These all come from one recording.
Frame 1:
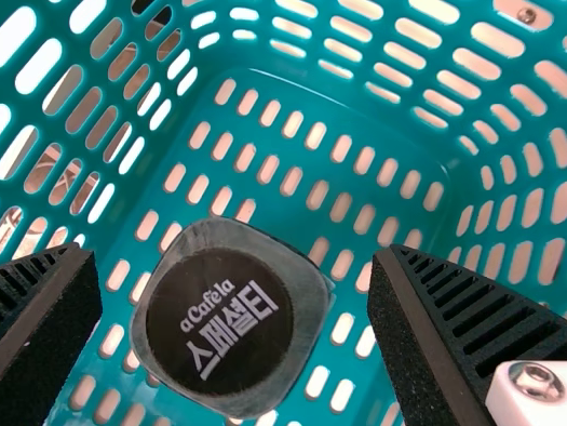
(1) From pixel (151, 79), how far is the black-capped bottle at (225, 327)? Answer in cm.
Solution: 17.8cm
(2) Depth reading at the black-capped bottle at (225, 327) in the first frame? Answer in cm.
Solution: 10.8cm
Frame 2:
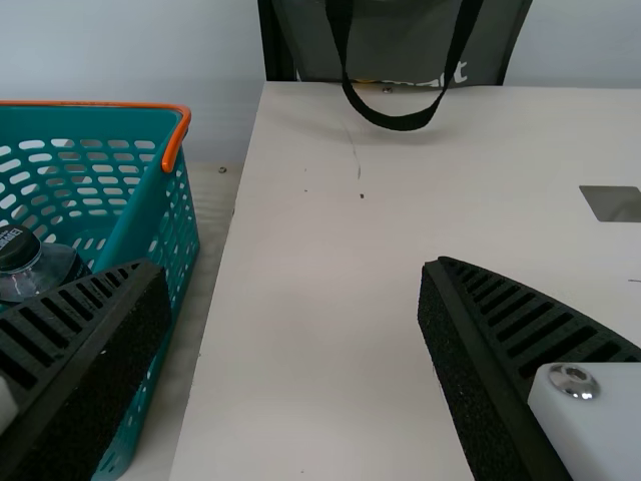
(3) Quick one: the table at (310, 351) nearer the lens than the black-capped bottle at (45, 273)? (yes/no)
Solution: yes
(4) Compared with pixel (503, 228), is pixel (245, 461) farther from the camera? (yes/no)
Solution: no
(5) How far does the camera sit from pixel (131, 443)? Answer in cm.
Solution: 36.5cm
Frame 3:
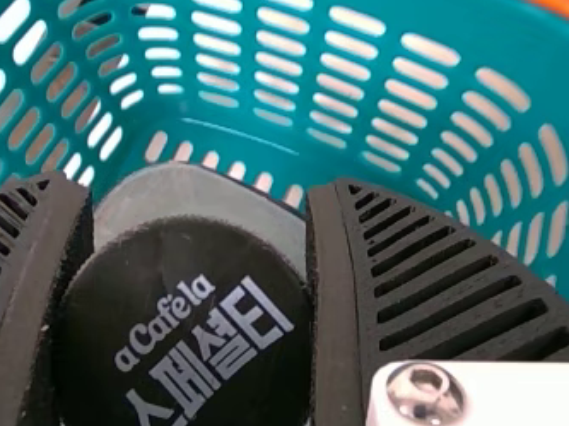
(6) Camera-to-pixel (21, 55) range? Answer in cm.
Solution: 28.4cm
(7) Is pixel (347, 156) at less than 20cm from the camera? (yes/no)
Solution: no
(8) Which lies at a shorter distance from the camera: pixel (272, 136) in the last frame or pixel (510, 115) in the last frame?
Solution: pixel (510, 115) in the last frame
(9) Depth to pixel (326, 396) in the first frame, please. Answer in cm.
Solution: 26.6cm
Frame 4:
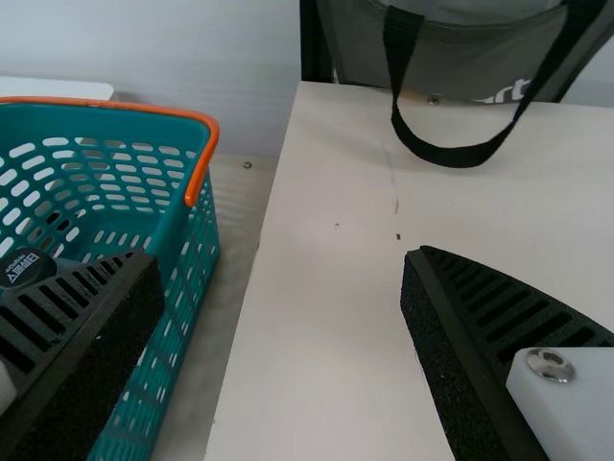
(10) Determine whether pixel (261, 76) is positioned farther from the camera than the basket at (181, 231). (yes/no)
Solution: yes
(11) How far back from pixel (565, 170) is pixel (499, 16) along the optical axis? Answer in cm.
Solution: 10.6cm
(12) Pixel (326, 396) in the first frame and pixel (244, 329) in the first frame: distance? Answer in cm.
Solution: 18.4cm
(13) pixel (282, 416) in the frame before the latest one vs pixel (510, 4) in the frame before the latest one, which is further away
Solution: pixel (510, 4) in the frame before the latest one
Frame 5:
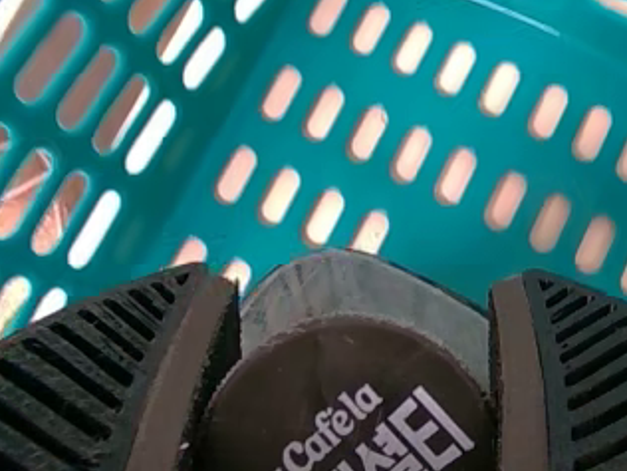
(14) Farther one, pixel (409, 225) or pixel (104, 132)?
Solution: pixel (409, 225)
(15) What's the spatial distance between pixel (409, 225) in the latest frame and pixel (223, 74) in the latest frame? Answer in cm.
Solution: 8.5cm
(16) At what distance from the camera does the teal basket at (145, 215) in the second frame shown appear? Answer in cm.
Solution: 32.8cm
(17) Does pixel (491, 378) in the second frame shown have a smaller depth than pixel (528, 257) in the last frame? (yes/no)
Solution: yes
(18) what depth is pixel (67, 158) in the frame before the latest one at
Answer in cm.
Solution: 44.8cm
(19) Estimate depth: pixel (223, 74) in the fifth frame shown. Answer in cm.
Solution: 27.8cm
